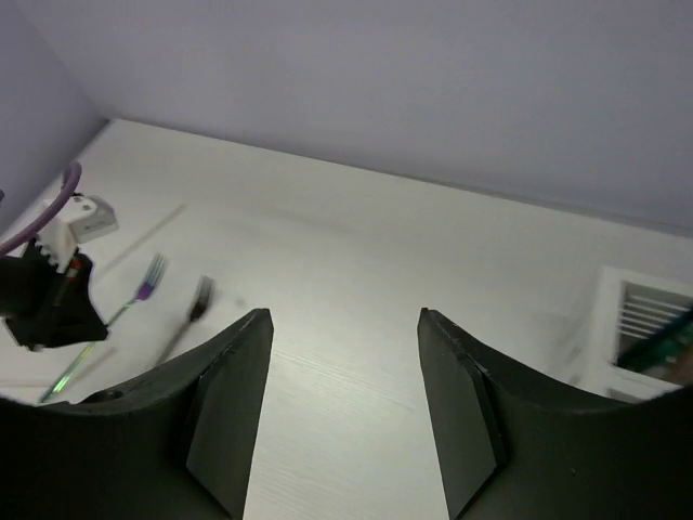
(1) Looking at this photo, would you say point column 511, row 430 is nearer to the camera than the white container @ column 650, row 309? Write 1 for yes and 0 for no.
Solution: 1
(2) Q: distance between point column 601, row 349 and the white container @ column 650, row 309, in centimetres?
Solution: 7.7 cm.
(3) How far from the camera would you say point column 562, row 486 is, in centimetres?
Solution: 5.5 cm.
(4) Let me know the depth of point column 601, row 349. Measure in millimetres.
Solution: 311 mm.
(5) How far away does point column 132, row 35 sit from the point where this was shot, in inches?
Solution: 24.3 in.
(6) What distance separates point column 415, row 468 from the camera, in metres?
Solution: 0.409 m.
